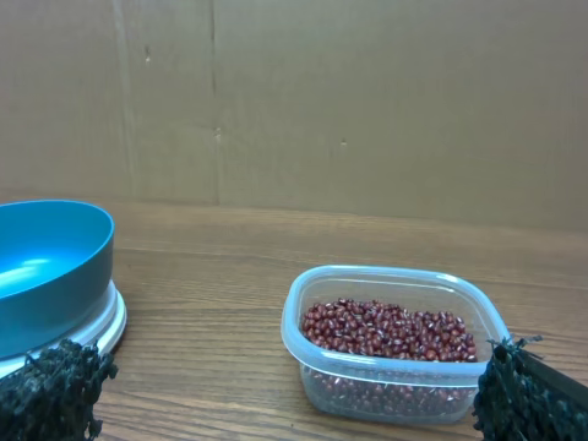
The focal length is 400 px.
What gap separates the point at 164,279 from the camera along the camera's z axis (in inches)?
17.81

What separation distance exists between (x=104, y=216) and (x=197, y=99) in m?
0.289

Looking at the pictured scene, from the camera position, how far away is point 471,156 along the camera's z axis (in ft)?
1.893

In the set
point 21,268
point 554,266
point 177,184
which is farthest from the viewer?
point 177,184

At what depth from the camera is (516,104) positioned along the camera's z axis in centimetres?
54.1

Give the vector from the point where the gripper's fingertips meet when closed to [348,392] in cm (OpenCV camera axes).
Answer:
(3.7, 8.2, 17.4)

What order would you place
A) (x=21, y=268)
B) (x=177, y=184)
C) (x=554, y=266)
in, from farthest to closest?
(x=177, y=184) > (x=554, y=266) > (x=21, y=268)

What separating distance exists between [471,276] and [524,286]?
0.059 metres

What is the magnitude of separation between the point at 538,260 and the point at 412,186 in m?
0.195

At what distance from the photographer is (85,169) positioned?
65.0cm

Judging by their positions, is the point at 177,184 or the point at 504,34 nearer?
the point at 504,34

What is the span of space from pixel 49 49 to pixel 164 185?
0.831 feet

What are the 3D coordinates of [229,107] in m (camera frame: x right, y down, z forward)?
(-0.095, -0.167, 0.585)

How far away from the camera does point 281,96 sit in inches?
22.48

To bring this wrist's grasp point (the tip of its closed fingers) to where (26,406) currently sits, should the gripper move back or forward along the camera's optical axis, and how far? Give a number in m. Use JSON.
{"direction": "back", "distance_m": 0.026}

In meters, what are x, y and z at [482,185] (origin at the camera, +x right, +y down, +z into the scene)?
(0.282, -0.052, 0.593)

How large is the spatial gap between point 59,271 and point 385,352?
12.19 inches

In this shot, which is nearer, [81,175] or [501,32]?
[501,32]

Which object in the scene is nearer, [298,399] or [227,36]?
[298,399]

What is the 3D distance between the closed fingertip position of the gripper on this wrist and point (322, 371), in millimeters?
172

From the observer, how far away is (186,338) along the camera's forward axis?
36.8cm

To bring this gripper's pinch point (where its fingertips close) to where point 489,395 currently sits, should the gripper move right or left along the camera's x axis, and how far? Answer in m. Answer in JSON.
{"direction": "right", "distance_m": 0.047}

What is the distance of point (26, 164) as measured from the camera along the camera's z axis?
65.8 centimetres

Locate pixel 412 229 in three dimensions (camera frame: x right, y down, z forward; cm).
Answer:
(17.4, 1.3, 58.4)

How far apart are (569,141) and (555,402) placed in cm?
60.8

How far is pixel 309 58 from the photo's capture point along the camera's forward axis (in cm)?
54.6

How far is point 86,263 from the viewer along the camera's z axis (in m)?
0.292
